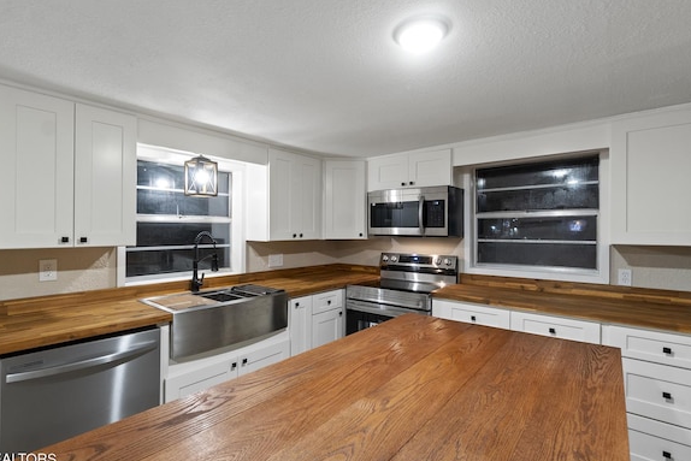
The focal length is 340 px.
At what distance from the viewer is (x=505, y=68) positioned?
1702 mm

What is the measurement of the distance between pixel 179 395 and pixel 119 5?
80.6 inches

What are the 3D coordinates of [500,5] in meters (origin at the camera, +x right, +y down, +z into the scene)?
(0.54, -0.79, 1.22)

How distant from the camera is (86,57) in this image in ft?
5.03

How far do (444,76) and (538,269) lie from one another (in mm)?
2050

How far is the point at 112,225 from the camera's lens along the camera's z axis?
2158 mm

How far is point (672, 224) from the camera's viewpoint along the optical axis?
223cm

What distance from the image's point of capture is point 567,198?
2.94 m

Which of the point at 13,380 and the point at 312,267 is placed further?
the point at 312,267

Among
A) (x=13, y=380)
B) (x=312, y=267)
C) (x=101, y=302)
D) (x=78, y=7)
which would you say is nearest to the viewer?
(x=78, y=7)

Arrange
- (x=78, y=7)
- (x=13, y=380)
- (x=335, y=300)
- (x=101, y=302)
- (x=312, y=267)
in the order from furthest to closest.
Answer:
1. (x=312, y=267)
2. (x=335, y=300)
3. (x=101, y=302)
4. (x=13, y=380)
5. (x=78, y=7)

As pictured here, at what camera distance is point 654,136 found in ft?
7.48

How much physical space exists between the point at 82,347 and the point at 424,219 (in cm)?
267

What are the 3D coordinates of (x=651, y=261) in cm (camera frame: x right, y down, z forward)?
(218, 22, 255)

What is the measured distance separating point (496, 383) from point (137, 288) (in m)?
2.44

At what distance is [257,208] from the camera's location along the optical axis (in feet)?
10.6

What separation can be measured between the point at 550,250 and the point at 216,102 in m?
2.89

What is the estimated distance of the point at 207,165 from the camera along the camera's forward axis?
2.59 metres

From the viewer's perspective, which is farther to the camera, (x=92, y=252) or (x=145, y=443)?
(x=92, y=252)

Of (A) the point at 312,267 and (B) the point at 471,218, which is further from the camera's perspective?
(A) the point at 312,267

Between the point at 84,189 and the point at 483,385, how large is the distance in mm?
2346

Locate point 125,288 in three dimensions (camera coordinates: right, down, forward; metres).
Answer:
(-1.58, 0.42, 2.42)

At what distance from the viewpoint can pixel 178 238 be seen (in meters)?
2.91
